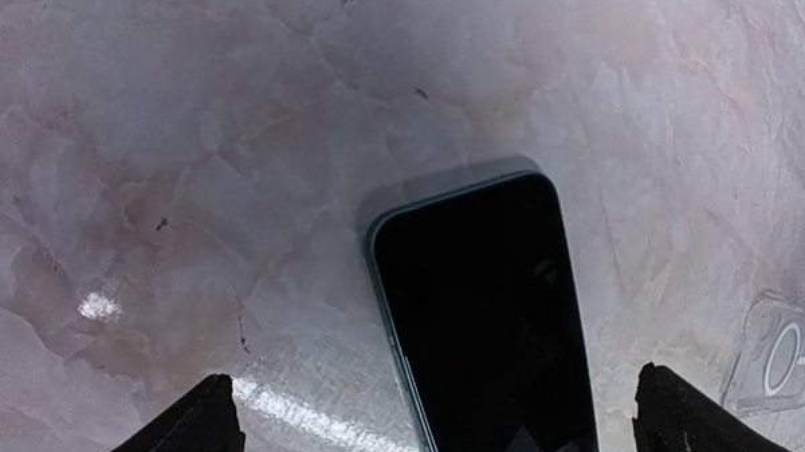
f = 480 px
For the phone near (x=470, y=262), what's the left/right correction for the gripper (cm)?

1.2 right

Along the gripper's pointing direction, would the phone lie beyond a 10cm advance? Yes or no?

no

